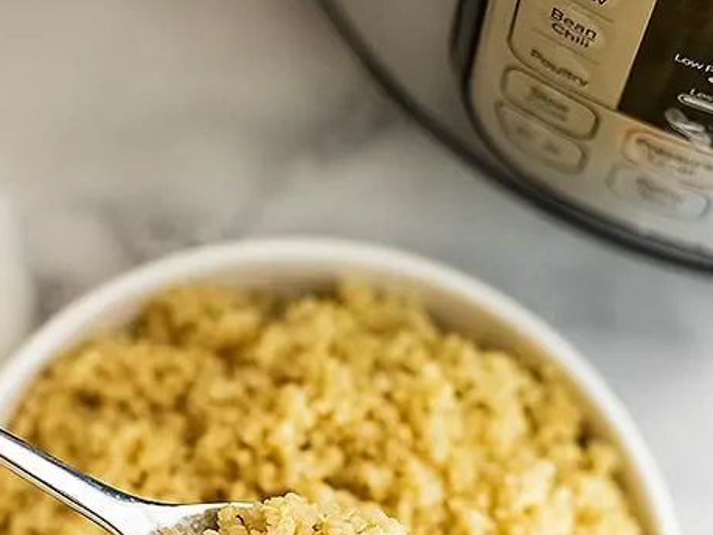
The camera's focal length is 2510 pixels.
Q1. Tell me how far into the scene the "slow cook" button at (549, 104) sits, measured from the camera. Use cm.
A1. 50.0 centimetres.

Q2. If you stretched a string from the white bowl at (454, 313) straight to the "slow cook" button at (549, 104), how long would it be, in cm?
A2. 7.2 centimetres.

